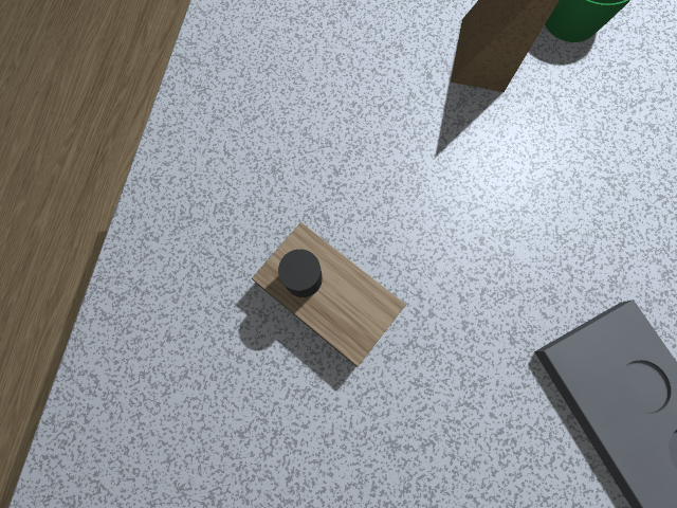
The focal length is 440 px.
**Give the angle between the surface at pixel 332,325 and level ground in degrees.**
0 degrees

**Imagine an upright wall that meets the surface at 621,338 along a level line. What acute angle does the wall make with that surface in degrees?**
90 degrees

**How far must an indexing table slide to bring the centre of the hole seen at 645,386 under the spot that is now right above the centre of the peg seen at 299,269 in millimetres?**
248 mm

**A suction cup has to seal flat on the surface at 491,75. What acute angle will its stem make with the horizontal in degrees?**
0 degrees

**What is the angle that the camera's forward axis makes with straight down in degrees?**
14 degrees

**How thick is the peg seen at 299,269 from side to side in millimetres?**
27 mm

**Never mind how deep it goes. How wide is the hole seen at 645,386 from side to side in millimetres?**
35 mm

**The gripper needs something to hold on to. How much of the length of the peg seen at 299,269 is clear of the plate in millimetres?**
30 mm

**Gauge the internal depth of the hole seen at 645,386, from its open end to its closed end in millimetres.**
3 mm

